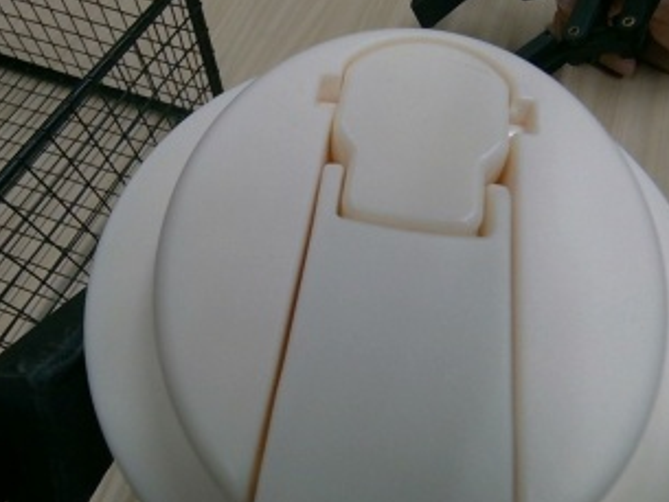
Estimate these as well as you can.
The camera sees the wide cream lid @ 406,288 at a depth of 5.5 centimeters.
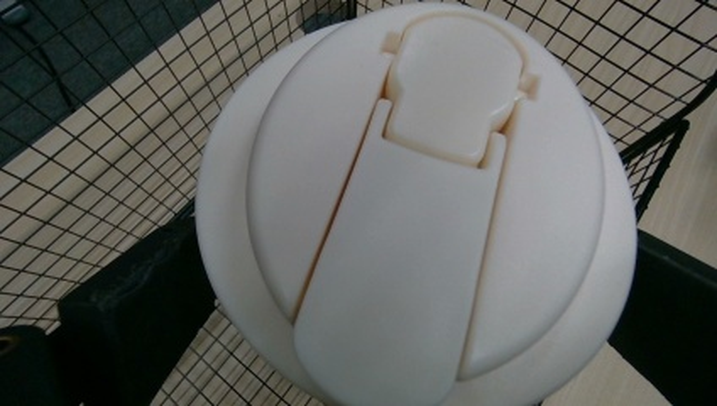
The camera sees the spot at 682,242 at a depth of 25.7 centimeters.
